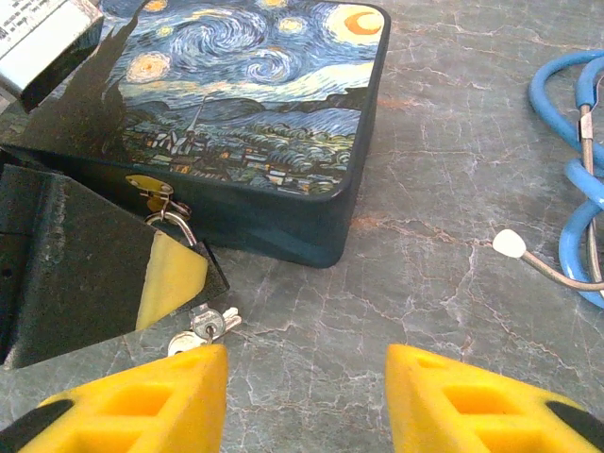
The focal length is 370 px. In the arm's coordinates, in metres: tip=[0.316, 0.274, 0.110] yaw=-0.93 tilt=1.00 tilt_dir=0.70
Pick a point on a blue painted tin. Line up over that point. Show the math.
Blue painted tin: pixel (256, 113)
Spot straight below the gripper: (325, 399)
Offset right in the picture ≈ -0.024 m
Offset up in the picture ≈ 0.109 m
Picture right, in the arm's axes = (cos(yaw), sin(yaw)) = (cos(-0.93), sin(-0.93)) = (0.598, -0.802)
Picture up, in the arm's axes = (-sin(yaw), cos(yaw)) = (0.802, 0.598)
Move = offset right × picture right + offset up × picture up = -0.024 × (0.598, -0.802) + 0.109 × (0.802, 0.598) = (0.073, 0.084) m
Target = tip + move = (0.316, 0.274) + (0.073, 0.084) = (0.389, 0.358) m
Length of the move = √(0.073² + 0.084²) = 0.111 m
Lined up to begin with (within 0.02 m)? 0.111 ≥ 0.02, so no
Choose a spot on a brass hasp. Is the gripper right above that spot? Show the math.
Brass hasp: pixel (152, 184)
Spot straight below the gripper: (325, 399)
Offset right in the picture ≈ -0.071 m
Offset up in the picture ≈ 0.080 m
Picture right, in the arm's axes = (cos(yaw), sin(yaw)) = (cos(-0.93), sin(-0.93)) = (0.598, -0.802)
Picture up, in the arm's axes = (-sin(yaw), cos(yaw)) = (0.802, 0.598)
Move = offset right × picture right + offset up × picture up = -0.071 × (0.598, -0.802) + 0.080 × (0.802, 0.598) = (0.022, 0.105) m
Target = tip + move = (0.316, 0.274) + (0.022, 0.105) = (0.338, 0.379) m
Length of the move = √(0.022² + 0.105²) = 0.107 m
Lined up (within 0.02 m)? 0.107 ≥ 0.02, so no
